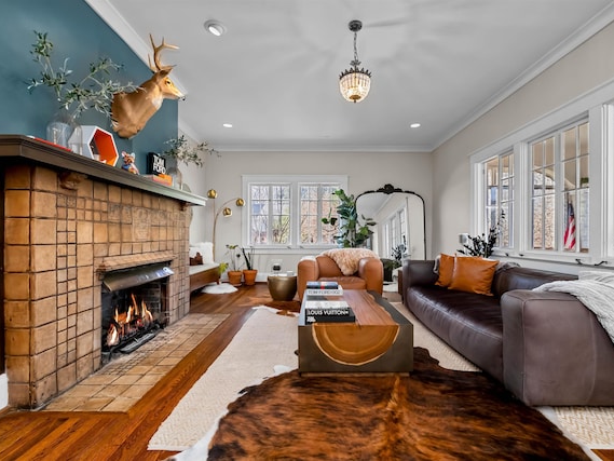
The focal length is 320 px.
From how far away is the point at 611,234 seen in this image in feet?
8.00

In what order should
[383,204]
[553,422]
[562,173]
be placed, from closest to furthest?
[553,422] → [562,173] → [383,204]

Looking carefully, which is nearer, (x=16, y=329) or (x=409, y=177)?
(x=16, y=329)

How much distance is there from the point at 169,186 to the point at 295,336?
1.78 metres

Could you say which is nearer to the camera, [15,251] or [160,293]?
[15,251]

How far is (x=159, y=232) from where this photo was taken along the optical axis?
3.02 meters

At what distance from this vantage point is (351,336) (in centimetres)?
193

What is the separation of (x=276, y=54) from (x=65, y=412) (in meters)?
3.16

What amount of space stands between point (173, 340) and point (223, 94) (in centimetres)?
293

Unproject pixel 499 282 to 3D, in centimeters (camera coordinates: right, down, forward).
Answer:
(178, 48, 285)

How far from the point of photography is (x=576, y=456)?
123 centimetres

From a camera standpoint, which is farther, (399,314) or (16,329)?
(399,314)

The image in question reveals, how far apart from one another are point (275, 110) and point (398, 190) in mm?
2986

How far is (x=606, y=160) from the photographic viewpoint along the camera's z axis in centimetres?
247

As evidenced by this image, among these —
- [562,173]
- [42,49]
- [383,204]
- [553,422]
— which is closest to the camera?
[553,422]

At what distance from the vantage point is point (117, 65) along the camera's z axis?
2.68 meters

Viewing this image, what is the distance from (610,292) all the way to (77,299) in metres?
3.00

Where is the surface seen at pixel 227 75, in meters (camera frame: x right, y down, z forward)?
(-0.87, -1.72, 3.52)

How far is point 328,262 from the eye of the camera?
4.23 m

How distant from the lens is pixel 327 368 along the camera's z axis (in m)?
1.97

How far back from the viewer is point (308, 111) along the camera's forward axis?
4514 mm

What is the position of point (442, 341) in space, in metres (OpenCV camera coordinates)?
(1.13, 0.92, 2.57)

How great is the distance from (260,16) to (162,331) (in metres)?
2.89
